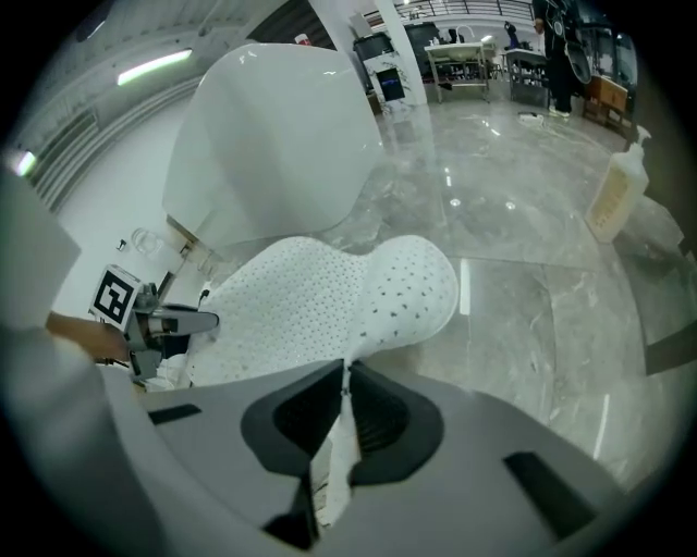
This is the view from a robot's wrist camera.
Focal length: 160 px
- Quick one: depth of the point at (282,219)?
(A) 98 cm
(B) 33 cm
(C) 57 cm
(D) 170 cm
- C
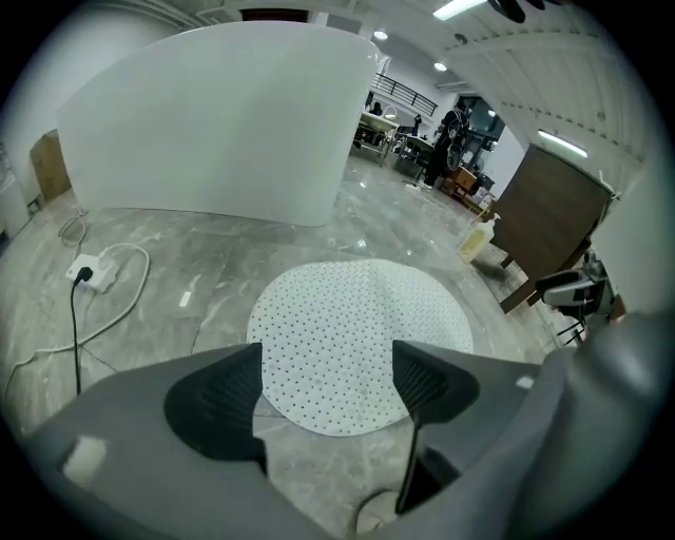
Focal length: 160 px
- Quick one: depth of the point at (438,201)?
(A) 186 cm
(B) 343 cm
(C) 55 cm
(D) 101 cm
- A
